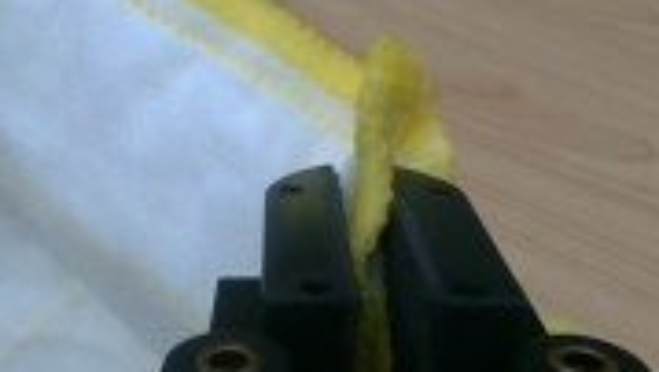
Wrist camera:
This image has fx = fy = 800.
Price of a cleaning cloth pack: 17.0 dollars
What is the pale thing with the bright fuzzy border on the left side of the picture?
It looks like a white cloth with yellow edging.
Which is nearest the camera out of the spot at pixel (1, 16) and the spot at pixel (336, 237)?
The spot at pixel (336, 237).
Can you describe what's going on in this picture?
A black two-jawed gripper is at the bottom of the view, with the yellow fuzzy edge of a white cloth between its jaws. The cloth spreads out to the left over a surface with a light brown wood grain. The picture is rather blurry.
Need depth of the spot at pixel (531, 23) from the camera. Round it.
27 centimeters.
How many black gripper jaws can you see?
Two jaws.
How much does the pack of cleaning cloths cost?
The pack of cleaning cloths costs 17.0 dollars.
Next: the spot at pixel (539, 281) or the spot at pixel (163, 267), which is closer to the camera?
The spot at pixel (163, 267).
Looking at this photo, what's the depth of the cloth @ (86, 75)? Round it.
11 centimeters.
